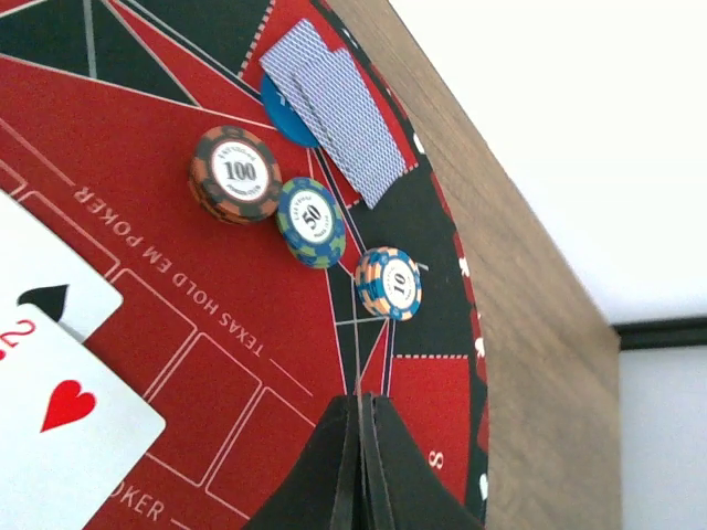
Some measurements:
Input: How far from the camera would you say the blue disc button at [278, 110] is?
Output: 220 mm.
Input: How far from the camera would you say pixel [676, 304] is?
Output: 511 mm.
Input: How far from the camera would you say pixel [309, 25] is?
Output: 243 mm.
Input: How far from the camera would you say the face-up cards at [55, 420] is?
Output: 129 mm.
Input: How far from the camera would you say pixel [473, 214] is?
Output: 352 mm.
